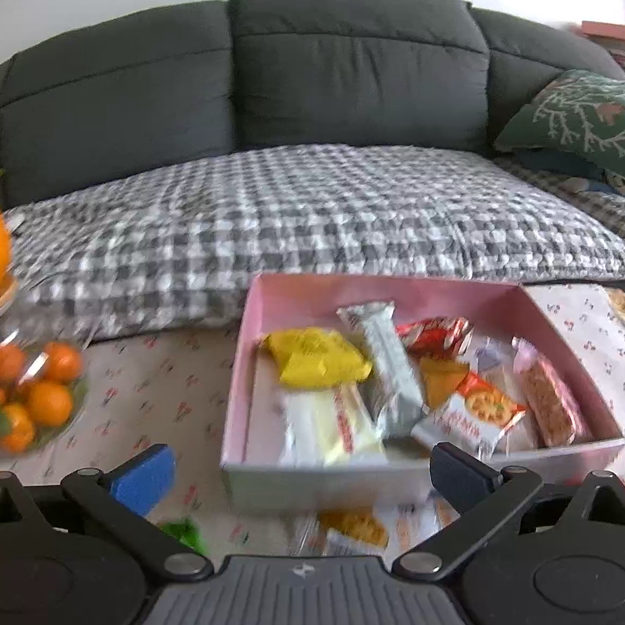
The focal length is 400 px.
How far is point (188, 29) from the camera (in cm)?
65.5
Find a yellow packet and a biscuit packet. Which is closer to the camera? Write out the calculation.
Yellow packet: at (316, 357), depth ≈ 26.3 cm
Biscuit packet: at (353, 529), depth ≈ 20.9 cm
Depths: 20.9 < 26.3
Closer: biscuit packet
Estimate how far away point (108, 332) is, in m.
0.357
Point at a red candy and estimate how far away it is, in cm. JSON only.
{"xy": [434, 329], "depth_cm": 30.3}
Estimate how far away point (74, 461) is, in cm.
27.3
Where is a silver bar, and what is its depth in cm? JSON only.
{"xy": [386, 375], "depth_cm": 26.3}
